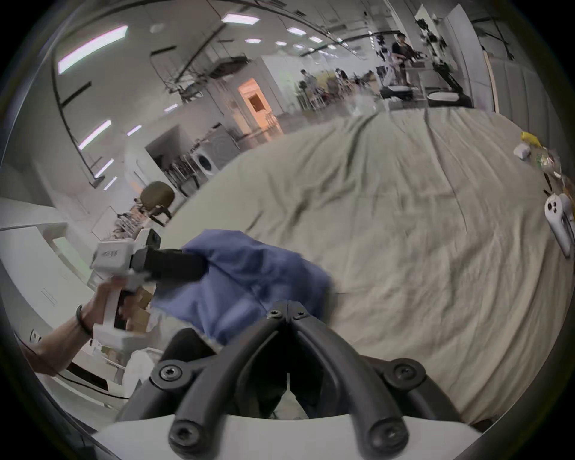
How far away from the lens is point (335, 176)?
409mm

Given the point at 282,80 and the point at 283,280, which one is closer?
the point at 283,280

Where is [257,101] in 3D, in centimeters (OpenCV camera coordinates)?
(-129.2, -544.6, 575.8)

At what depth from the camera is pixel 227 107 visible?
19.285 feet

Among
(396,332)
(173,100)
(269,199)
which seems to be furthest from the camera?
(173,100)

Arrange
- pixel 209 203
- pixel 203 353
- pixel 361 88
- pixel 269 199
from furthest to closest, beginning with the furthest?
1. pixel 361 88
2. pixel 209 203
3. pixel 269 199
4. pixel 203 353

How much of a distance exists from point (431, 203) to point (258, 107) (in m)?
7.890

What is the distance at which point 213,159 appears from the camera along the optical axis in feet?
7.779

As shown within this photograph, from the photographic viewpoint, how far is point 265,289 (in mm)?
205

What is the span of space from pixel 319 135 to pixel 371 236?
66.8cm

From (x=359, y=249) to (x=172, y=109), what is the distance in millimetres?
8419

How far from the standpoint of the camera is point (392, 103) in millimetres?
2045

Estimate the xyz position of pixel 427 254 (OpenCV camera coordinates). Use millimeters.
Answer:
(196, 34, 185)

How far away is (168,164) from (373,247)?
294.65 inches

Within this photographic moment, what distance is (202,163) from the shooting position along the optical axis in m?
2.583

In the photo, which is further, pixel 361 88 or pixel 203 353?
pixel 361 88

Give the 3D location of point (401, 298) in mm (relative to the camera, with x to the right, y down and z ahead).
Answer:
(142, 85, 170)

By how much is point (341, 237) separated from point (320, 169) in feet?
0.903

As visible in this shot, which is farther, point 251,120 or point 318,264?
point 251,120

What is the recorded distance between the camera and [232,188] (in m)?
0.712

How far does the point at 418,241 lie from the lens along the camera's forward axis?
204 millimetres

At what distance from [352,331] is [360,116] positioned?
3.183 feet

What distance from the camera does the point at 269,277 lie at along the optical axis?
20.6cm
